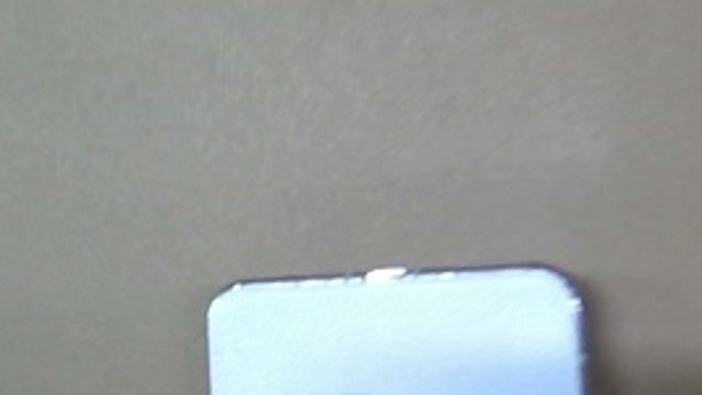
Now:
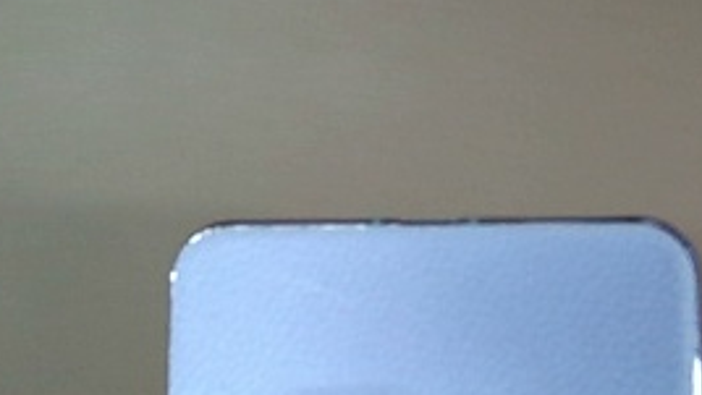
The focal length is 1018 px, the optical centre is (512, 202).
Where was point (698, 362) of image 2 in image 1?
moved
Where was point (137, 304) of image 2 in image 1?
out of view
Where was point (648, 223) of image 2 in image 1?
moved
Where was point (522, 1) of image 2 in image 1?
out of view
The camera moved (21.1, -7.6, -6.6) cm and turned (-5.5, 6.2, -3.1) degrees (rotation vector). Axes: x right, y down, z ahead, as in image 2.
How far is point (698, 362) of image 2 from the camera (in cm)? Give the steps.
Same point in image 1: it moved, so can't triangulate
Depth by eye ≈ 13.7 cm
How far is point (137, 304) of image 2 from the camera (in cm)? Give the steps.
Same point in image 1: out of view, so can't triangulate
Depth by eye ≈ 27.4 cm
